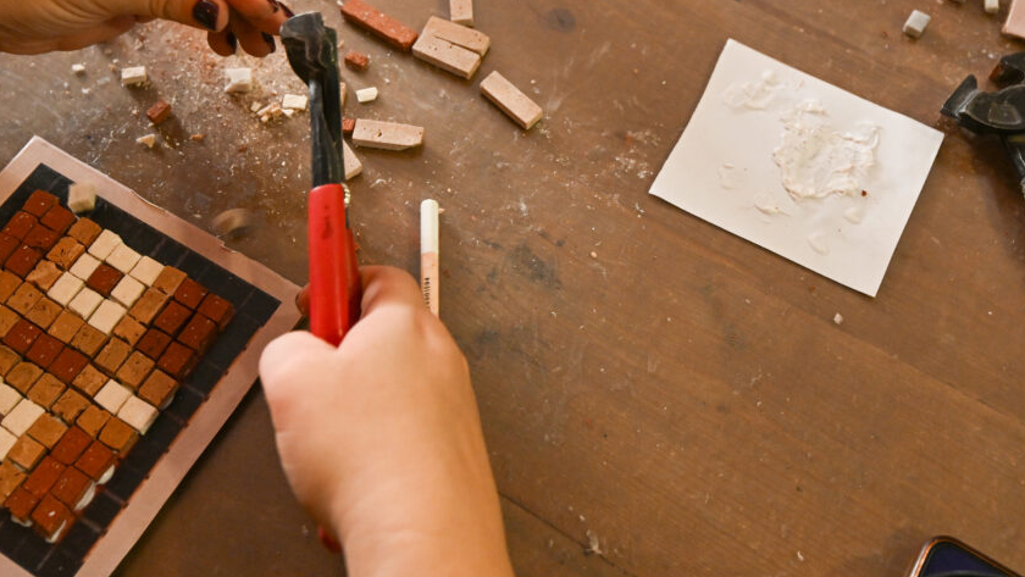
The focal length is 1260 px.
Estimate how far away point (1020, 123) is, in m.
0.541
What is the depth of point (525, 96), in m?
0.564
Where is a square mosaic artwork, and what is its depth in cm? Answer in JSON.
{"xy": [42, 377], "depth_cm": 48.5}
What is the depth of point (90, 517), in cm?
46.6
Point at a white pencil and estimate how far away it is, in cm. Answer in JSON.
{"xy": [431, 255], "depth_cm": 52.0}
